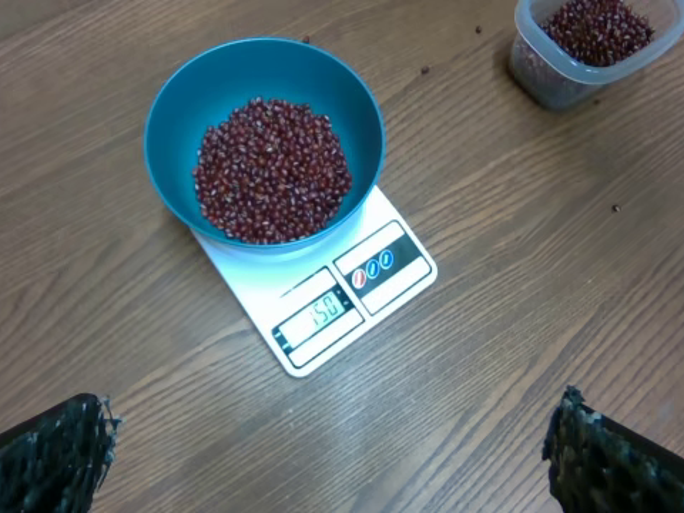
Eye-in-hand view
Question: Is it the white scale near column 335, row 287 or the surface at column 488, row 99 that's closer to the camera?
Answer: white scale near column 335, row 287

Question: What's the depth to the surface at column 318, row 248? (in cm) Round it. Just the number.
Answer: 38

Question: Distance from camera to the blue bowl near column 178, row 117: does it exceed 20 centimeters? Return a boolean.
Answer: true

Question: Need the farther of the surface at column 107, row 208 and the surface at column 460, row 42 from the camera.
Answer: surface at column 460, row 42

Question: The surface at column 626, row 422 from the white scale near column 335, row 287, distance? (in cm) Round it. Just the number.
Answer: 27

Question: Estimate the distance from the camera to the surface at column 287, row 231. (in cm) Round it. Just the number.
Answer: 36

Question: What's the depth of the surface at column 626, row 422 in this frame? (in cm) Round it. Just the number.
Answer: 38

Question: Please report the distance between the lens and the surface at column 137, row 215. (in cm) Round it. Just the number.
Answer: 40

